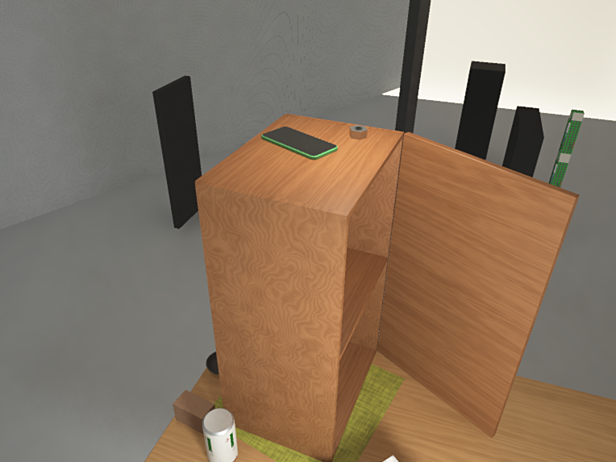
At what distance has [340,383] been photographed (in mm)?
1246

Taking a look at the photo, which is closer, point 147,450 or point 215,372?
point 215,372

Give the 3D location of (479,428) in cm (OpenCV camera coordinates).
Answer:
(39.9, 46.0, 115.0)

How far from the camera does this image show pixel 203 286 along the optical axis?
102.67 inches

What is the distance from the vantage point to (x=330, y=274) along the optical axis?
0.799m

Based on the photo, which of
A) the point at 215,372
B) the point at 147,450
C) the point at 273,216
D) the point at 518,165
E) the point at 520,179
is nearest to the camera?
the point at 273,216

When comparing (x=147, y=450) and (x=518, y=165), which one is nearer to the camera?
(x=147, y=450)

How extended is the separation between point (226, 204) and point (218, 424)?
19.28 inches

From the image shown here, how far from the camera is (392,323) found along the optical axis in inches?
49.52

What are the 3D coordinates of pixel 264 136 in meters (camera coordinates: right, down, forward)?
(-0.086, -0.185, 0.963)

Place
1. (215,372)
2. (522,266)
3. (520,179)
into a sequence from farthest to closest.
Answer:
(215,372) → (522,266) → (520,179)

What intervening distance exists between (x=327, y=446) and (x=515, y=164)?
2.175 metres

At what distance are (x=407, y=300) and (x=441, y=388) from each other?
0.768 feet

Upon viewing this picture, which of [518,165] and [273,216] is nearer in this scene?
[273,216]

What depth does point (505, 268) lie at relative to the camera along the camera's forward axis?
936 millimetres

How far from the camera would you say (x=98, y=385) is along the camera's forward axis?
2063 millimetres

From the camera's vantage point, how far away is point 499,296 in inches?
38.24

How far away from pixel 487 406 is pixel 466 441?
0.098 m

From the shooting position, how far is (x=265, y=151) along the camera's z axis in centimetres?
92.4

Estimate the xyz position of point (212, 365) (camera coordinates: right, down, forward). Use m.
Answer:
(-0.251, 0.354, 1.296)

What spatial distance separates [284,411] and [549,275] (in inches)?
23.24

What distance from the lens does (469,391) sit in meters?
1.131

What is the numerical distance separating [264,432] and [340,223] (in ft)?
2.009
